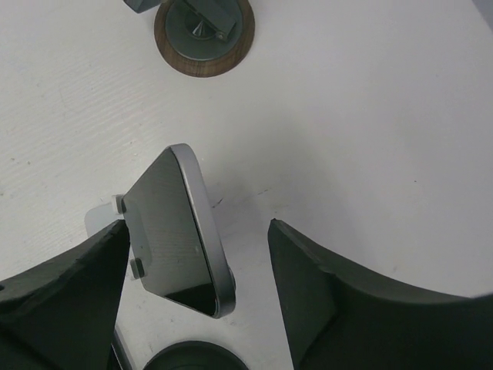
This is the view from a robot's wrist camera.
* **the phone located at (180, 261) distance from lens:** 150 millimetres
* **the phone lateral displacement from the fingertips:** Left 9 millimetres
